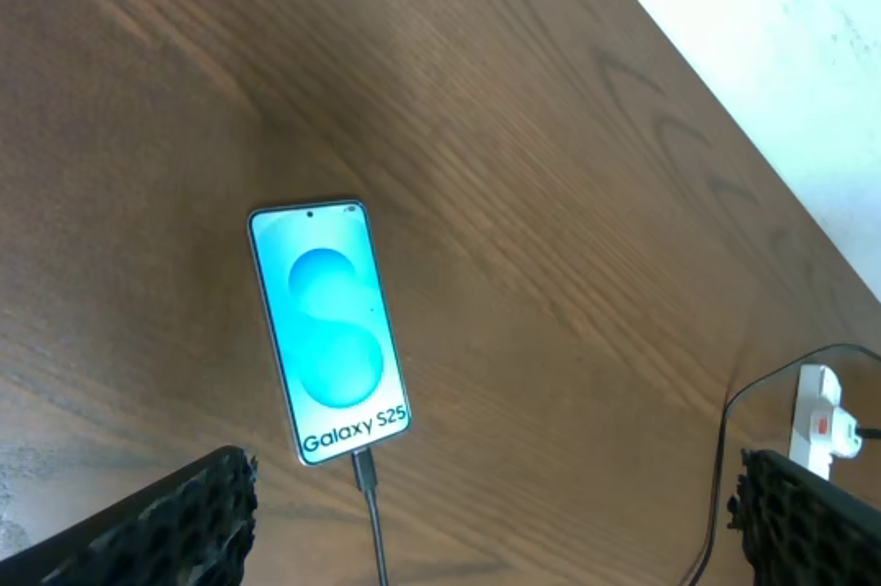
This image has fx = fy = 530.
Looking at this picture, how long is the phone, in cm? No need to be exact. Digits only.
14
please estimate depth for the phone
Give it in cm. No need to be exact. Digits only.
31
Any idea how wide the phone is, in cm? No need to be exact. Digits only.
7
